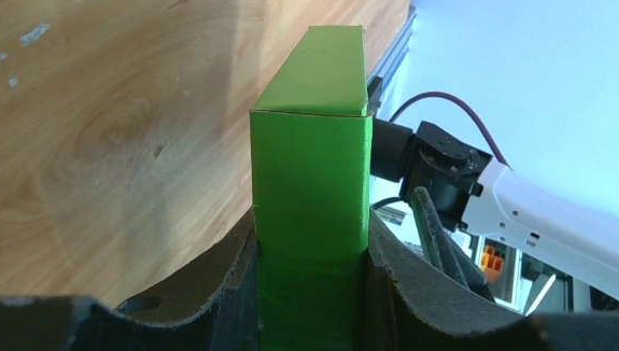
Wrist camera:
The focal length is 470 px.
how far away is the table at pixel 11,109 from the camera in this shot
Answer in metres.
Somewhere near 0.120 metres.
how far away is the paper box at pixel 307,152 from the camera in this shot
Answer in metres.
Somewhere near 0.102 metres.
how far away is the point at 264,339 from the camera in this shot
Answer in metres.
Somewhere near 0.118 metres.
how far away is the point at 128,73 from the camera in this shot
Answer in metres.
Somewhere near 0.157 metres.
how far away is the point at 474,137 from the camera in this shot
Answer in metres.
Somewhere near 0.803 metres.
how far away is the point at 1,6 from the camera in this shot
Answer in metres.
Somewhere near 0.108 metres.
